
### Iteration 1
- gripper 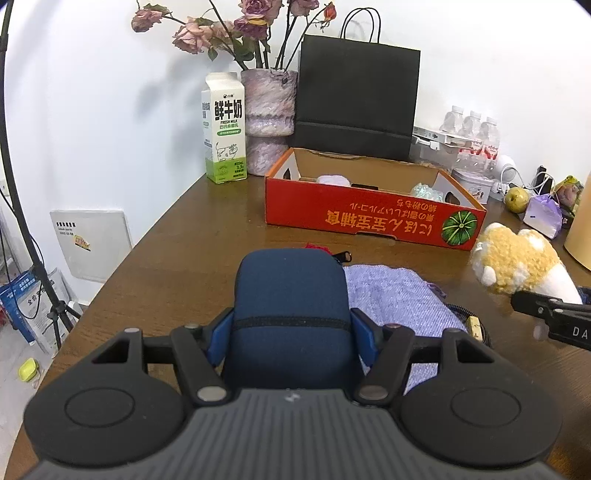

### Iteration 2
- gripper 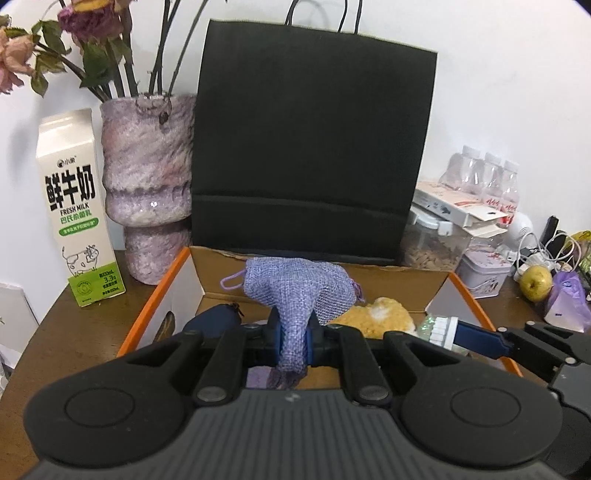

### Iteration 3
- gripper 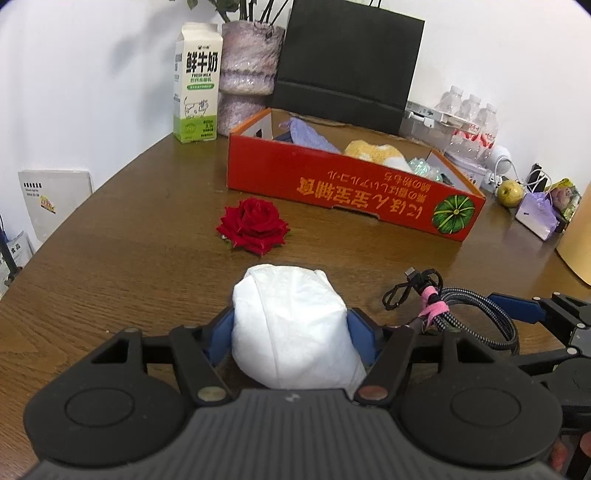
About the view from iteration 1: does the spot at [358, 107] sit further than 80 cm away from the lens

nope

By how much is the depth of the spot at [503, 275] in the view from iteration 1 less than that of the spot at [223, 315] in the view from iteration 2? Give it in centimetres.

6.8 cm

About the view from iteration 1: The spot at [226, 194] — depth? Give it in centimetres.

50.1 cm

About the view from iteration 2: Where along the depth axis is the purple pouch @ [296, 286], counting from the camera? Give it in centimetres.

14.8 cm

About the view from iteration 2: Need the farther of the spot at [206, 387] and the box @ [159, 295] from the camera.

the box @ [159, 295]

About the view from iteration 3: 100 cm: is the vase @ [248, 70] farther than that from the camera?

nope

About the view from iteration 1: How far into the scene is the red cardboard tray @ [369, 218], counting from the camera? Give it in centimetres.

36.7 cm

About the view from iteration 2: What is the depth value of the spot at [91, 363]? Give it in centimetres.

20.8 cm

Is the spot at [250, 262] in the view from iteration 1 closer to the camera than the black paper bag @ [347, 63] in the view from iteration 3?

yep

